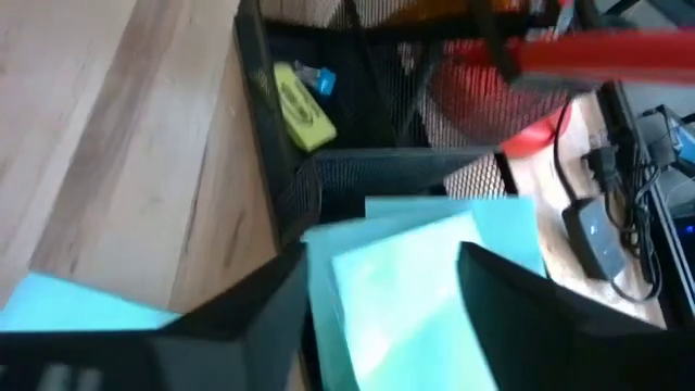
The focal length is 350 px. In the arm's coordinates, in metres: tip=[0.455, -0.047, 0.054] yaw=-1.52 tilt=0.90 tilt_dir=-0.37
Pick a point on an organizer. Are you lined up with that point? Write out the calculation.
Organizer: at (384, 37)
Where the gripper would land if lowered vertically: (367, 265)
Offset right in the image ≈ 0.010 m
Offset up in the image ≈ 0.113 m
Image right, in the arm's axes = (cos(yaw), sin(yaw)) = (cos(-1.52), sin(-1.52)) = (0.051, -0.999)
Image up, in the arm's axes = (-sin(yaw), cos(yaw)) = (0.999, 0.051)
Move = offset right * image right + offset up * image up = 0.010 * (0.051, -0.999) + 0.113 * (0.999, 0.051) = (0.113, -0.004) m
Goal = tip + move = (0.455, -0.047) + (0.113, -0.004) = (0.568, -0.051) m
Length of the move = sqrt(0.113^2 + (-0.004)^2) = 0.113 m
Lined up (within 0.02 m)? 0.113 >= 0.02, so no
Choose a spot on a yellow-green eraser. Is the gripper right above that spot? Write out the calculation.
Yellow-green eraser: at (310, 125)
Where the gripper would land if lowered vertically: (367, 265)
Offset right in the image ≈ -0.012 m
Offset up in the image ≈ 0.078 m
Image right, in the arm's axes = (cos(yaw), sin(yaw)) = (cos(-1.52), sin(-1.52)) = (0.051, -0.999)
Image up, in the arm's axes = (-sin(yaw), cos(yaw)) = (0.999, 0.051)
Move = offset right * image right + offset up * image up = -0.012 * (0.051, -0.999) + 0.078 * (0.999, 0.051) = (0.077, 0.016) m
Goal = tip + move = (0.455, -0.047) + (0.077, 0.016) = (0.532, -0.031) m
Length of the move = sqrt(0.077^2 + 0.016^2) = 0.079 m
Lined up (within 0.02 m)? 0.079 >= 0.02, so no
